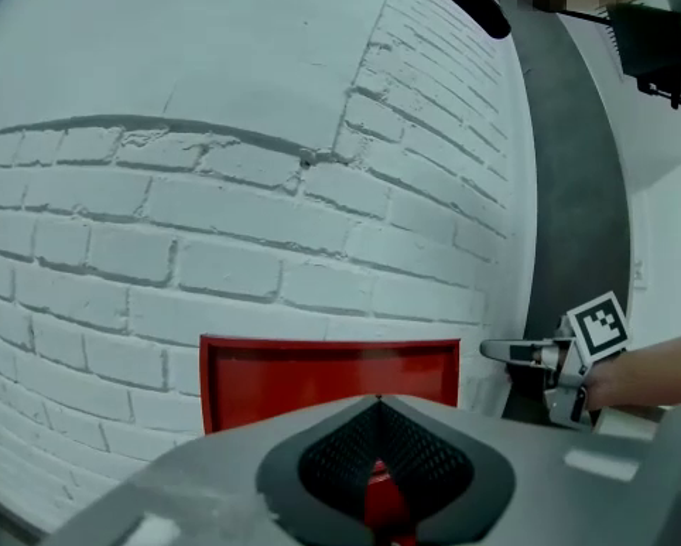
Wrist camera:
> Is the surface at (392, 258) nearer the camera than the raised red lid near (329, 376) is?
No
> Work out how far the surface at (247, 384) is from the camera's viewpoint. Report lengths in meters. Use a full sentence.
The surface at (247, 384) appears at a camera distance of 0.218 m.
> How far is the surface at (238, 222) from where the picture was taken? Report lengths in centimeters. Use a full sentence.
The surface at (238, 222) lies at roughly 22.5 cm from the camera.
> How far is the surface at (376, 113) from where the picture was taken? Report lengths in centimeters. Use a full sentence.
The estimated depth of the surface at (376, 113) from the camera is 26.8 cm.
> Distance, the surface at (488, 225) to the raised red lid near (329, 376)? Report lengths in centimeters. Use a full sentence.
Measured point to point, the surface at (488, 225) and the raised red lid near (329, 376) are 37.6 cm apart.
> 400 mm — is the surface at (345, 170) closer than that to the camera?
Yes
